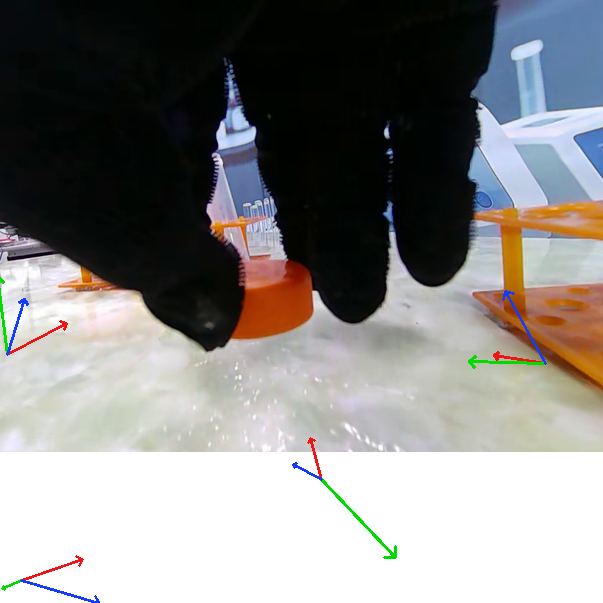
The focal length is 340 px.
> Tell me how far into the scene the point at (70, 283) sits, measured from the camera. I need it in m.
About 0.341 m.
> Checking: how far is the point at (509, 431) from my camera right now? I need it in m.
About 0.100 m.
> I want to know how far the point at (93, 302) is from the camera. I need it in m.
About 0.285 m.
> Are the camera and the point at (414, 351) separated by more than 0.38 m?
No.
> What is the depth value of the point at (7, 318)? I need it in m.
About 0.257 m.
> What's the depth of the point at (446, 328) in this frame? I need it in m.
About 0.175 m.
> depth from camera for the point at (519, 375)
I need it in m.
About 0.128 m.
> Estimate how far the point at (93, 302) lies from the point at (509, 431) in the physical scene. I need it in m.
About 0.302 m.
